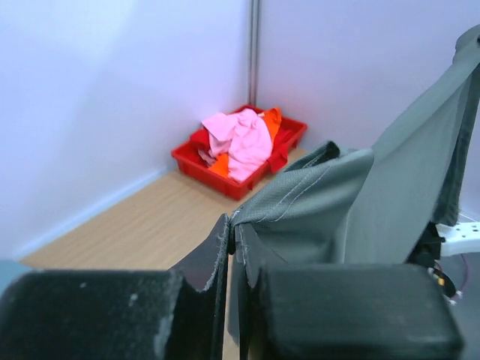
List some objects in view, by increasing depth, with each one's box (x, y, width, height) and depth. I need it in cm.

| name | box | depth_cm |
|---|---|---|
| red plastic bin | [171, 105, 137, 95] | 93.4 |
| pink cloth | [202, 109, 70, 73] | 99.7 |
| orange cloth | [208, 107, 73, 71] | 110.8 |

